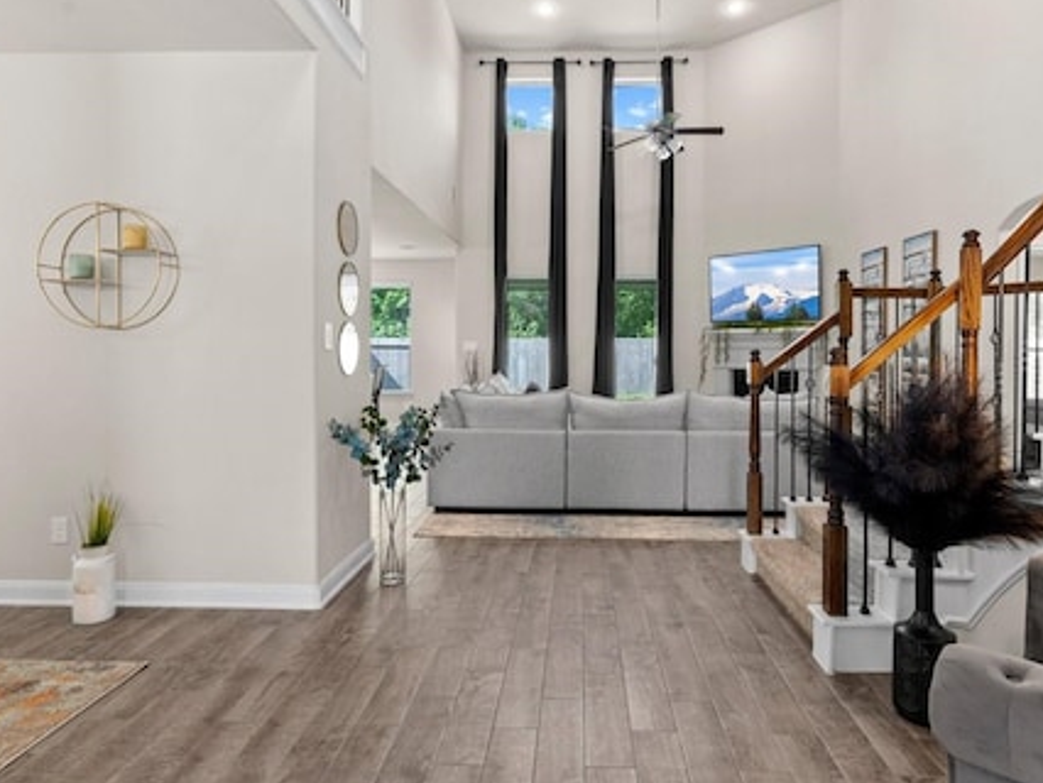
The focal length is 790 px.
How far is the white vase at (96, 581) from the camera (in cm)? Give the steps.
Endpoints: (92, 548), (94, 624)
Physical size ≈ 35.8 cm
Size in the image = √((94 - 92)² + (624 - 548)²) = 76 px
Distance = focal length × physical size / size in the image = 790 × 35.8 / 76 = 372.1 cm
